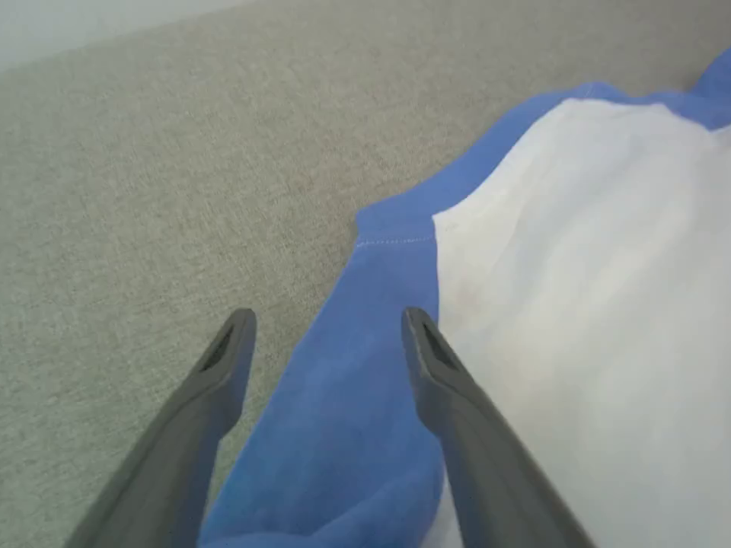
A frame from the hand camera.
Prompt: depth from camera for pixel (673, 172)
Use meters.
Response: Roughly 0.160 meters from the viewpoint.

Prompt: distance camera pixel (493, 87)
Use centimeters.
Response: 22.1 centimeters.

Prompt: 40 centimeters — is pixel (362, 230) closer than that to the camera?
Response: yes

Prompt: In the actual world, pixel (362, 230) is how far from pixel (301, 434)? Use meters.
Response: Best guess: 0.081 meters.

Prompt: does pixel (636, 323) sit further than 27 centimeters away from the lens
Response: no

